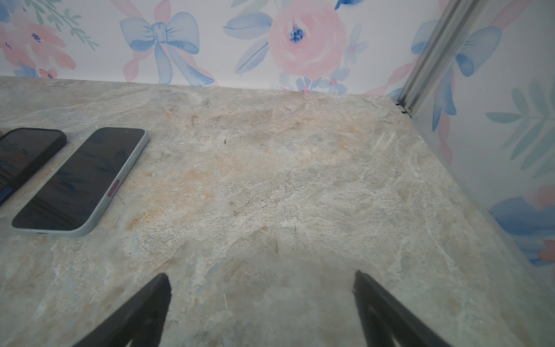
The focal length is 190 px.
Looking down the gripper's axis, how far ahead of the tips is the grey phone case at (87, 227)?
A. 86mm
B. 172mm
C. 348mm
A
Sideways distance, fingertips to the grey phone case at (87, 227)?
A. 166mm to the left
B. 166mm to the right
A
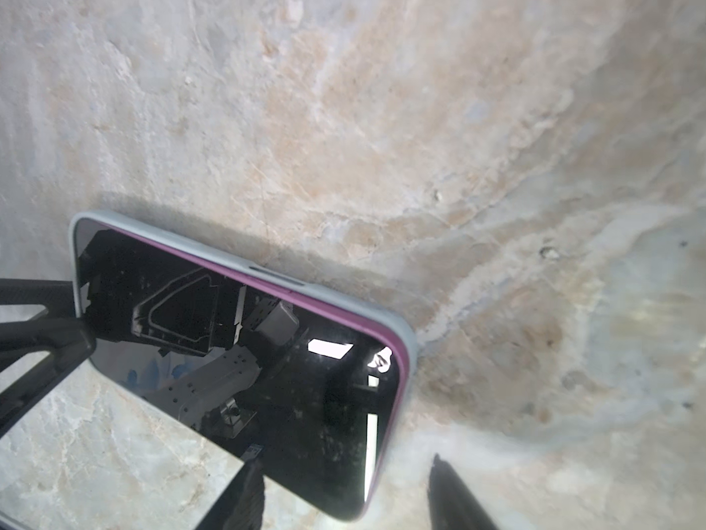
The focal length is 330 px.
Looking down the gripper's axis, how far ahead of the tips is the phone at (273, 362)?
A. 35mm
B. 22mm
A
Sideways distance, fingertips to the phone at (273, 362)?
A. 25mm to the right
B. 25mm to the left
B
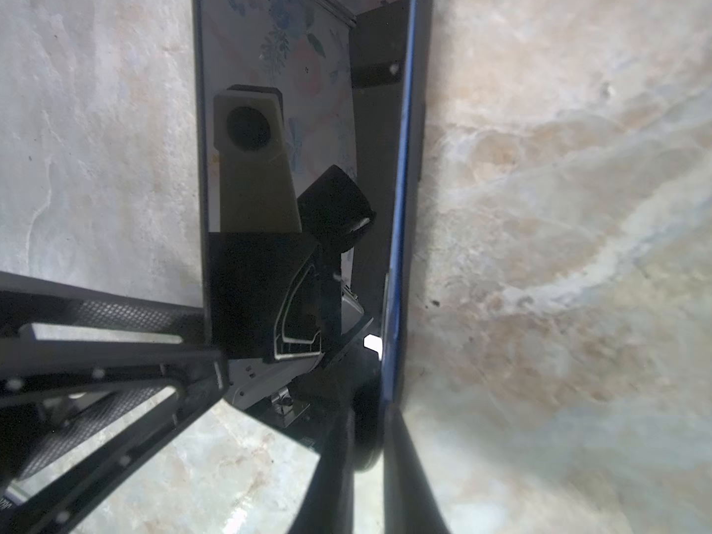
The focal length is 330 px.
Looking down the gripper's axis, how far ahead of the tips is the phone at (312, 15)?
A. 31mm
B. 52mm
B
Sideways distance, fingertips to the phone at (312, 15)?
15mm to the left
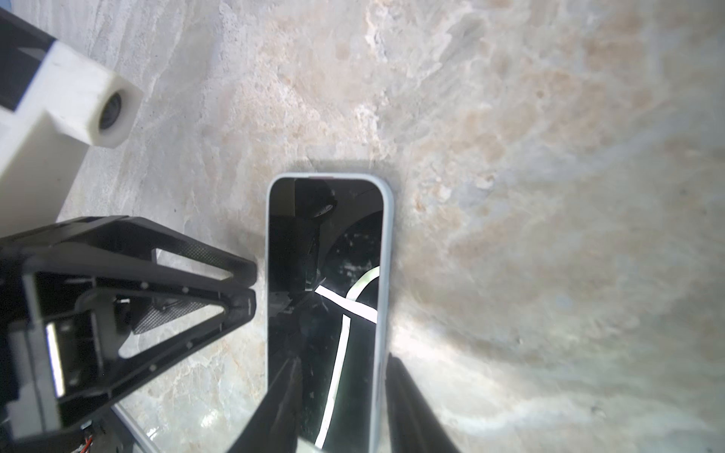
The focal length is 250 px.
Looking down the gripper's axis, how far ahead of the tips is the phone at (328, 211)?
A. 63mm
B. 31mm
C. 128mm
A
Sideways distance, fingertips to the phone at (328, 211)?
6mm to the left
